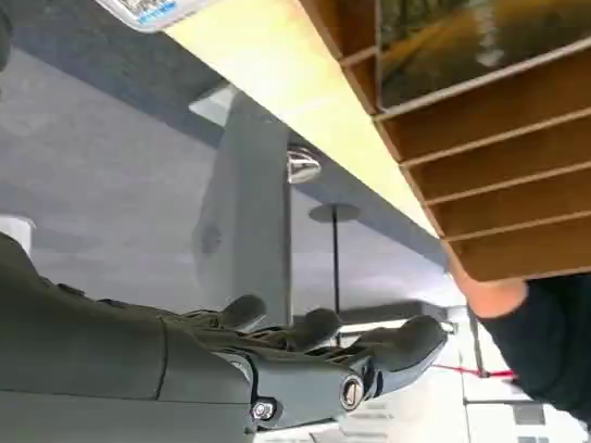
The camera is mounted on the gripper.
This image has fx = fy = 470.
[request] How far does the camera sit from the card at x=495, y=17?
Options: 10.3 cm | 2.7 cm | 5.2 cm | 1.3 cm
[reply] 10.3 cm
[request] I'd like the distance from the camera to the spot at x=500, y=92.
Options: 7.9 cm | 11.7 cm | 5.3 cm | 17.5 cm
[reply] 17.5 cm
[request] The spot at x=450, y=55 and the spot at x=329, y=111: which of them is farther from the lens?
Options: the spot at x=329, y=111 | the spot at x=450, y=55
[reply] the spot at x=329, y=111
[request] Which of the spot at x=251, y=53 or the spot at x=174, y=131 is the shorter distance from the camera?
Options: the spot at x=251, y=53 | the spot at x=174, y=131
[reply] the spot at x=251, y=53
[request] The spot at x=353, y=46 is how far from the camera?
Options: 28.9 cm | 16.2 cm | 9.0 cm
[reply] 16.2 cm
